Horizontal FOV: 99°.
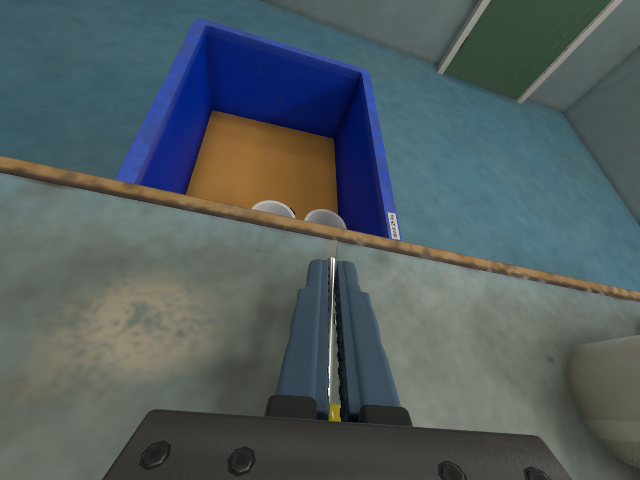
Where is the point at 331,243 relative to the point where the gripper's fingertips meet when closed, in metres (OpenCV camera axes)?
(0.001, -0.018, 0.015)

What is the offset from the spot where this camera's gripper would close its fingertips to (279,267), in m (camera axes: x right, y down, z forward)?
(-0.035, -0.001, 0.022)

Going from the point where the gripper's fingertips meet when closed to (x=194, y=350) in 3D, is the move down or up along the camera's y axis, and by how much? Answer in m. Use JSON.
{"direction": "down", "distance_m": 0.041}

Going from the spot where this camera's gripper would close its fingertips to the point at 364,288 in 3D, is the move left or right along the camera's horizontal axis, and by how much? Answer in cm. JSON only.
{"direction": "right", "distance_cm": 2.6}

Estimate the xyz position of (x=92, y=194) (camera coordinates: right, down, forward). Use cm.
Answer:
(-14.9, -3.0, 17.8)

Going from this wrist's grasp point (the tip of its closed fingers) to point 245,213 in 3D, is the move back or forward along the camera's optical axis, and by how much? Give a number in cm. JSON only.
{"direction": "forward", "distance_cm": 3.7}

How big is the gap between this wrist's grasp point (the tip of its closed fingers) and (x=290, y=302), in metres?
0.036

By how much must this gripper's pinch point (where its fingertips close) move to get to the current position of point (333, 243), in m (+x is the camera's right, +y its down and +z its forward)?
(0.002, -0.018, 0.014)

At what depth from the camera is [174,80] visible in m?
0.458

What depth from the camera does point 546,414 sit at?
0.190 m

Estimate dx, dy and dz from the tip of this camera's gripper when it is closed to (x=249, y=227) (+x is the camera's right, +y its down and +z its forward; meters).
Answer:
(-0.059, -0.029, 0.031)

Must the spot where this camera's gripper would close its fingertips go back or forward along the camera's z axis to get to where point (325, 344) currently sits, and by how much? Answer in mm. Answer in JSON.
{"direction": "back", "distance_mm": 74}

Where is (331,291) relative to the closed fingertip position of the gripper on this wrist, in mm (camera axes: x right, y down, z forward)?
(0, 10, -6)

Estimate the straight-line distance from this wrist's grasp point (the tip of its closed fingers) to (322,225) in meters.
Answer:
0.061

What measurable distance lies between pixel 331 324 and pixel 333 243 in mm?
54

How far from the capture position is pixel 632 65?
220.9 cm

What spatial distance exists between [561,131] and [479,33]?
1192mm

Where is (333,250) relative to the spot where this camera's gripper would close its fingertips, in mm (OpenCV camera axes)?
(2, -13, 10)

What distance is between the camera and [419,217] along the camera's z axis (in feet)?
4.495
